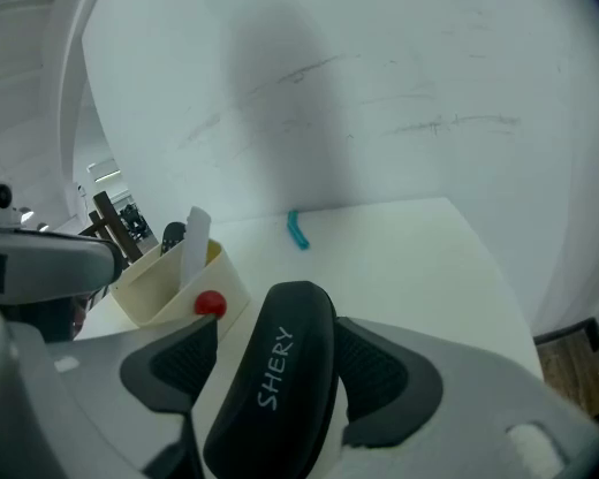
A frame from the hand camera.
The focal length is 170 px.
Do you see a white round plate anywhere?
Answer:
no
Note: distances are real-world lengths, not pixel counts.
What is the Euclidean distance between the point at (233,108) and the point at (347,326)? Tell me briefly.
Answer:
Approximately 44.4 cm.
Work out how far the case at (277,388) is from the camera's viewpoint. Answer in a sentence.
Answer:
It's about 7.4 cm away.
